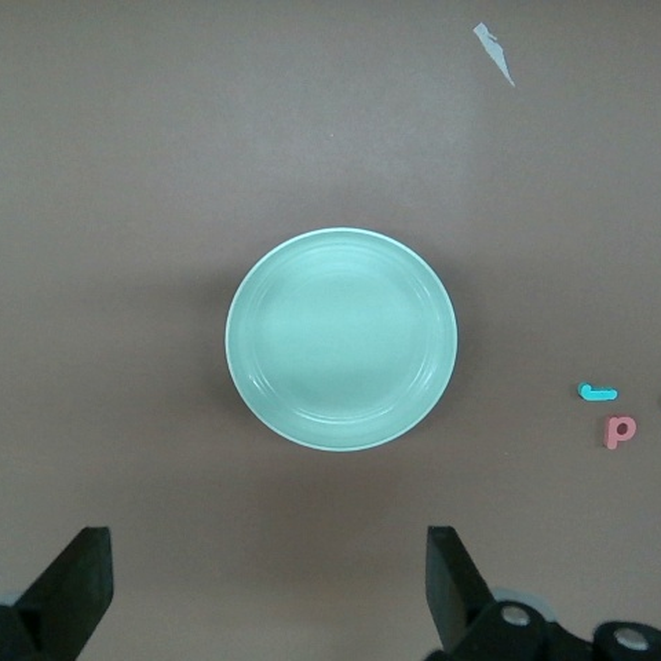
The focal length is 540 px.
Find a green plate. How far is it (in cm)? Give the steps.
Position in the image: (342, 320)
Edges: (226, 340), (456, 340)
Apparent size = 456 − 226 = 230 px
True size ≈ 19.6 cm
Distance from the camera = focal length × true size / apparent size = 540 × 19.6 / 230 = 46.0 cm
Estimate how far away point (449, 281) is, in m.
0.47
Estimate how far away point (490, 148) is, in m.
0.44
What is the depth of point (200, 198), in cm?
45.5
